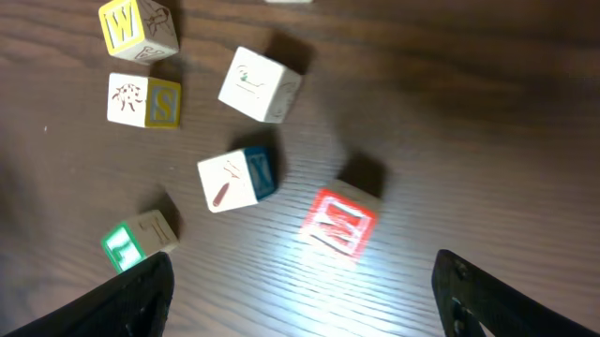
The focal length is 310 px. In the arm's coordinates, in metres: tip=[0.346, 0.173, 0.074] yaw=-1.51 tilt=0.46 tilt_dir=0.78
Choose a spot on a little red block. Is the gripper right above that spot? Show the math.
Little red block: pixel (339, 223)
Spot straight below the gripper: (334, 229)
Offset right in the image ≈ 0.002 m
Offset up in the image ≈ 0.003 m
Image right, in the arm's axes = (cos(yaw), sin(yaw)) = (cos(-1.51), sin(-1.51)) = (0.061, -0.998)
Image up, in the arm's axes = (-sin(yaw), cos(yaw)) = (0.998, 0.061)
Move = offset right · image right + offset up · image up = 0.002 · (0.061, -0.998) + 0.003 · (0.998, 0.061) = (0.003, -0.002) m
Target = tip + move = (0.346, 0.173) + (0.003, -0.002) = (0.349, 0.171) m
Length of the move = √(0.003² + (-0.002)²) = 0.004 m
Lined up (within 0.02 m)? 0.004 < 0.02, so yes
